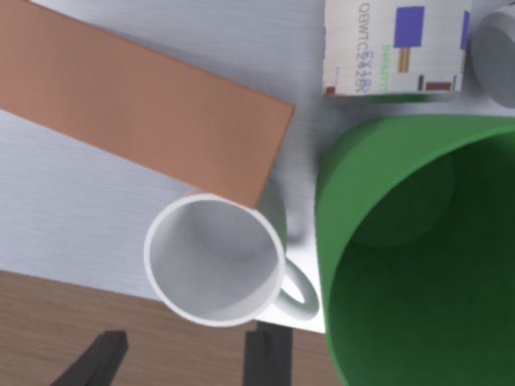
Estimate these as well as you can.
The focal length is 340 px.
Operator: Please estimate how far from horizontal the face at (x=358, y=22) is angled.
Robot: 38 deg.
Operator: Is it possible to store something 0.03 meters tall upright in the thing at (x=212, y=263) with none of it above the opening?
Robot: Yes.
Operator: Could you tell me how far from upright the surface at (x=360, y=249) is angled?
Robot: 5 deg.
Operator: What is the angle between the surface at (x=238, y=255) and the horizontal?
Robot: 1 deg.
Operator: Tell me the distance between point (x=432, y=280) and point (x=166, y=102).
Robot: 0.16 meters.
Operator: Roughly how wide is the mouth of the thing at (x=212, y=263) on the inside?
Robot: 0.07 meters.
